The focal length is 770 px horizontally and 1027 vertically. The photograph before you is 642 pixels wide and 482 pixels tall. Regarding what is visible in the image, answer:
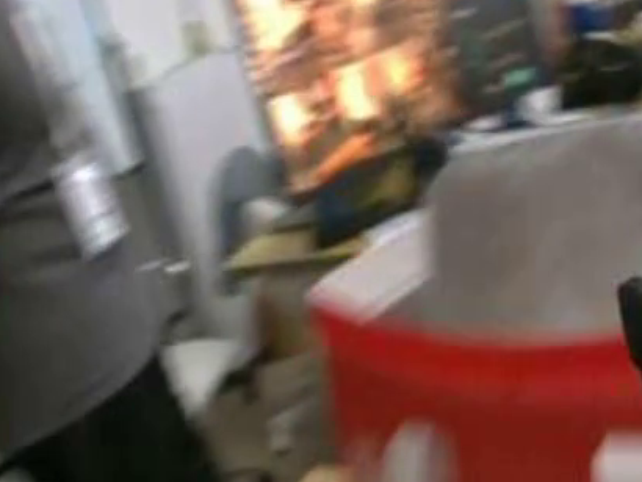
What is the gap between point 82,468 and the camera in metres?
1.02

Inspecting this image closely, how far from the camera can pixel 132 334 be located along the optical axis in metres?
1.07

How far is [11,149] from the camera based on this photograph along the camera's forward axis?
96.7cm

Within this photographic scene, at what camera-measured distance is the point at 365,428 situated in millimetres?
370

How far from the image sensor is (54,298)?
995 millimetres

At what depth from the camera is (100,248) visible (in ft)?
3.44
